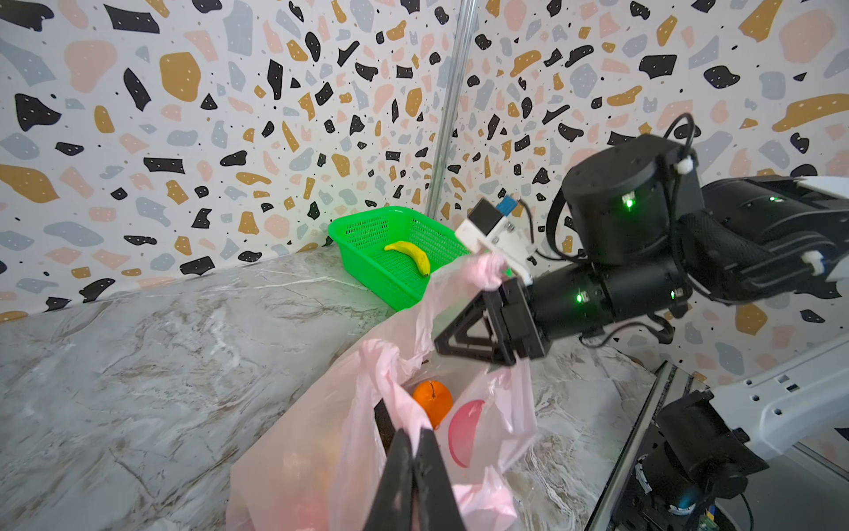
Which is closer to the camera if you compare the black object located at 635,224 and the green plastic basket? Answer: The black object is closest.
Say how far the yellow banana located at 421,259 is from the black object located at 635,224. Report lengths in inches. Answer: It's about 21.9 inches.
